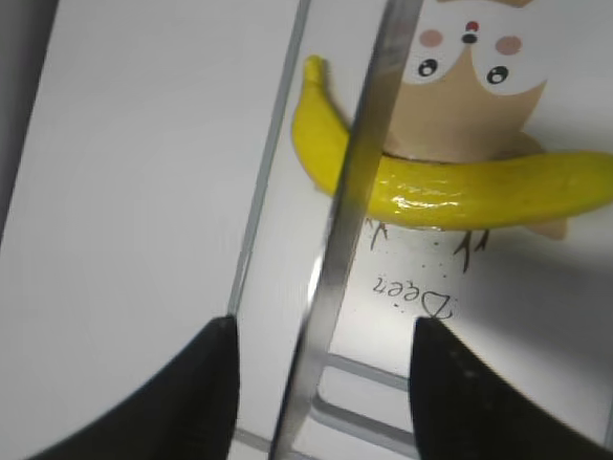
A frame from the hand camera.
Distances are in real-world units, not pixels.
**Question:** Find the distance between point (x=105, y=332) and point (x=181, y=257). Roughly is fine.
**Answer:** approx. 85 mm

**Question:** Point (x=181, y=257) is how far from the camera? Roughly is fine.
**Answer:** approx. 373 mm

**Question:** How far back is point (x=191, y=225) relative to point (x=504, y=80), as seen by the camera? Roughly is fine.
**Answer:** approx. 80 mm

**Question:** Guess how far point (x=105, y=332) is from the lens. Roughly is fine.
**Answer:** approx. 392 mm

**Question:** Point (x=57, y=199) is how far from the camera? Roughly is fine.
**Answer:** approx. 428 mm

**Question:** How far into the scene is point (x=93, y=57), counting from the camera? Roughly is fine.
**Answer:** approx. 430 mm

